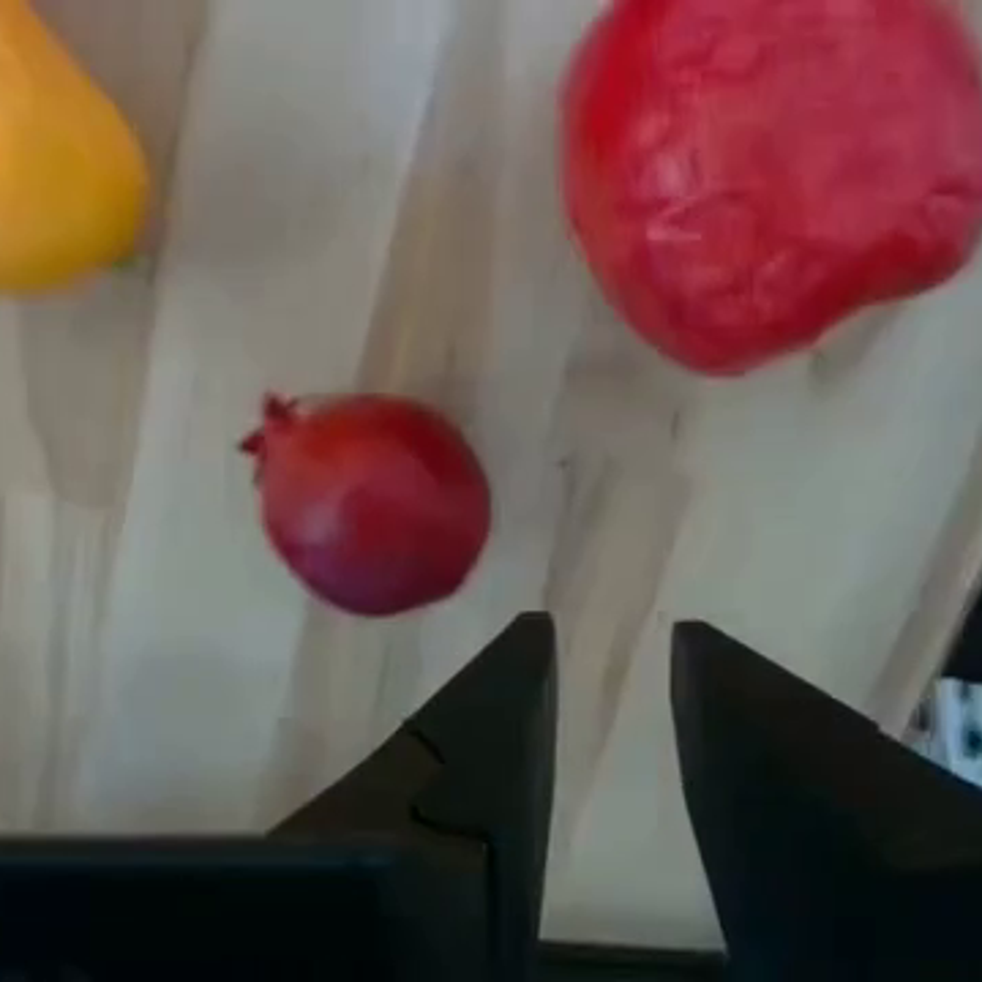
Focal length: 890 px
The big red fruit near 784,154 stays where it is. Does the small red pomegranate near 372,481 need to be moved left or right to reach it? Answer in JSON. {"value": "right"}
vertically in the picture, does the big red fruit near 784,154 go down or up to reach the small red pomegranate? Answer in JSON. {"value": "down"}
